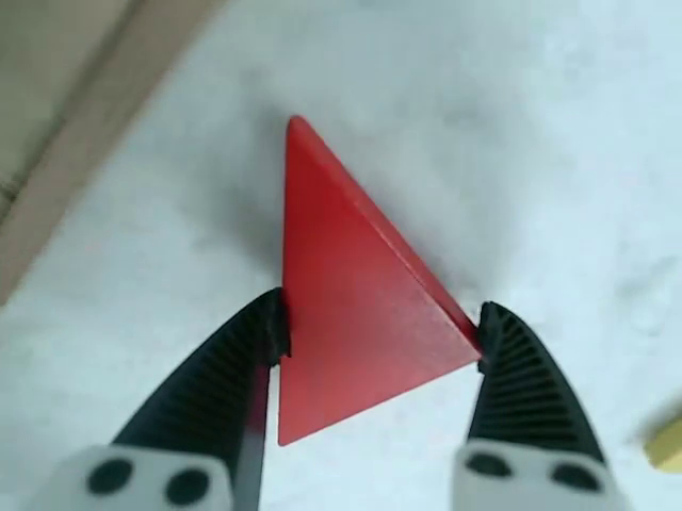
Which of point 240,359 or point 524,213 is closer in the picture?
point 240,359

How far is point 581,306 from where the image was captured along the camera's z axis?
0.139 meters

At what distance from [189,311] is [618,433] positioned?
14.9 cm

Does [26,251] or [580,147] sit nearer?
[580,147]

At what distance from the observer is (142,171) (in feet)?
0.410

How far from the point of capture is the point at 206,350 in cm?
10.6

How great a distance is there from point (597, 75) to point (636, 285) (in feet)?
0.199

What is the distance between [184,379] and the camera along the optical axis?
0.098m

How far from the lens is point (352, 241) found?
0.117 m

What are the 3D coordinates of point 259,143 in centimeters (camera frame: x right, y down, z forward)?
(-1.9, -2.6, 12.0)

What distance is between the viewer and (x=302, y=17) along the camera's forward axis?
0.338 feet

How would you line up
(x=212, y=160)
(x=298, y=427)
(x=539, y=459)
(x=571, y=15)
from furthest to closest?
(x=298, y=427) > (x=212, y=160) > (x=571, y=15) > (x=539, y=459)

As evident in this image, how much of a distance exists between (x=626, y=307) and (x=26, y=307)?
0.180 m

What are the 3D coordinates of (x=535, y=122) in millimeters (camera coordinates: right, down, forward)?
(47, -29, 113)

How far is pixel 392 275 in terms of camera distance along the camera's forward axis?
11.9 cm

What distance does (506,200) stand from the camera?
0.124m

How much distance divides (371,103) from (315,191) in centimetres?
2.4

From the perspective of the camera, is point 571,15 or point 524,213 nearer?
point 571,15

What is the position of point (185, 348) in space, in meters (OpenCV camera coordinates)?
(-0.049, 0.033, 0.158)

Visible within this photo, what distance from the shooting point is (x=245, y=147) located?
121 mm

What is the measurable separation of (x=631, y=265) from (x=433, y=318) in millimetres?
57

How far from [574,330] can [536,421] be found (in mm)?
64

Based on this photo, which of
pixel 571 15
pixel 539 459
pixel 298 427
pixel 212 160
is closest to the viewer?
pixel 539 459
